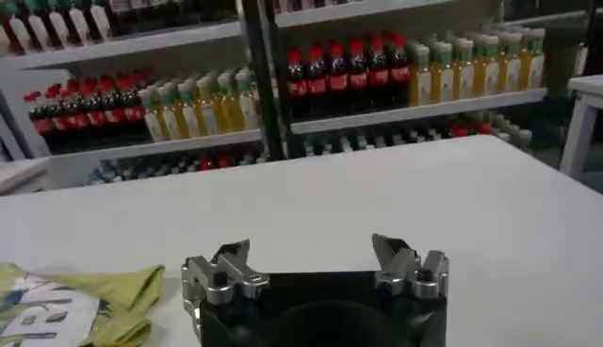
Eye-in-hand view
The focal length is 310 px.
(1) Measure the straight-line distance from the T-shirt at pixel (113, 294) to the spot at (535, 259). Use cm. A rough figure will do.
Solution: 45
(2) Estimate depth: the T-shirt at pixel (113, 294). Use cm. A rough figure will do.
Solution: 34
(3) Tell me the distance between the camera and the spot at (352, 113). Use cm. A rough figure will do.
Solution: 109
(4) I'd like the distance from the camera to the spot at (167, 264). Use cm. A rough figure will do.
Solution: 39
(5) Along the camera's depth axis, how much farther is the spot at (97, 159) than the spot at (481, 206) in cm? A rough figure will do.
Solution: 76
(6) How much extra distance from the camera does the spot at (351, 50) have compared with the spot at (441, 152) in cm? A rough figure will do.
Solution: 46
(7) please estimate depth for the spot at (535, 259)
Use cm. A rough figure will do.
Solution: 31
